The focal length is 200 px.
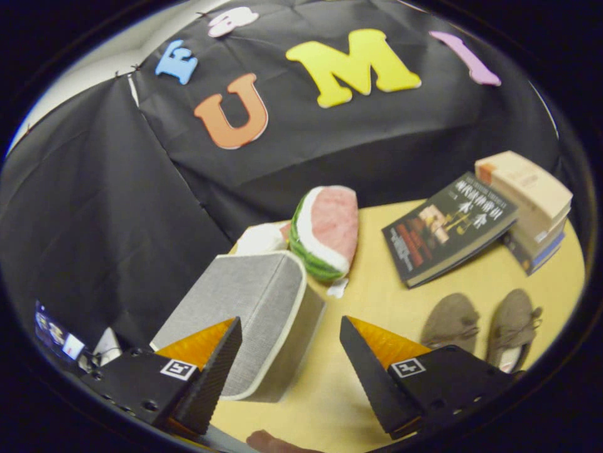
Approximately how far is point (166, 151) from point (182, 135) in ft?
0.57

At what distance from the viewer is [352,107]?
501 mm

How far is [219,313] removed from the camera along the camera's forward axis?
23.7 cm

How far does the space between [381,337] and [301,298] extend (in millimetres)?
175

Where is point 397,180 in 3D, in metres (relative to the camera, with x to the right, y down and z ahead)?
(0.314, -0.173, 0.591)

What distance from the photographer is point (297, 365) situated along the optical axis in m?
0.26

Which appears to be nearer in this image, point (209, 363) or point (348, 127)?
point (209, 363)

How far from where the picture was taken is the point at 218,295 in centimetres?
26.9

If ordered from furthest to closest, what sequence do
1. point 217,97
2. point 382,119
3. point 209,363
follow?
1. point 217,97
2. point 382,119
3. point 209,363

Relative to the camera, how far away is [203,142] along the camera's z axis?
2.399 ft

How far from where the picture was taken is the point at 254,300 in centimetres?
23.3

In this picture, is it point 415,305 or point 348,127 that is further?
point 348,127

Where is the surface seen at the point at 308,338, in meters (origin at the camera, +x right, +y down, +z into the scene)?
(0.014, 0.219, 0.296)

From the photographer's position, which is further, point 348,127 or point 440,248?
point 348,127

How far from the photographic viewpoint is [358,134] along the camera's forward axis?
21.52 inches

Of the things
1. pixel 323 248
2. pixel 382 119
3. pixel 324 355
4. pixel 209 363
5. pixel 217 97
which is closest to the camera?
pixel 209 363

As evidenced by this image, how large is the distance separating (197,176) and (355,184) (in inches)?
28.44

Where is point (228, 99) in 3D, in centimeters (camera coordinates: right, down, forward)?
(-27.2, -55.6, 57.9)

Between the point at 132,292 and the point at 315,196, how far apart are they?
97.2cm

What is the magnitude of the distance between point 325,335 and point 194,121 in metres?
0.97

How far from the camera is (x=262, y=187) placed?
0.78m

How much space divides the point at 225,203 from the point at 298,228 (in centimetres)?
61.9

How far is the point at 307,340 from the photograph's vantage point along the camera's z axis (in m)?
0.29
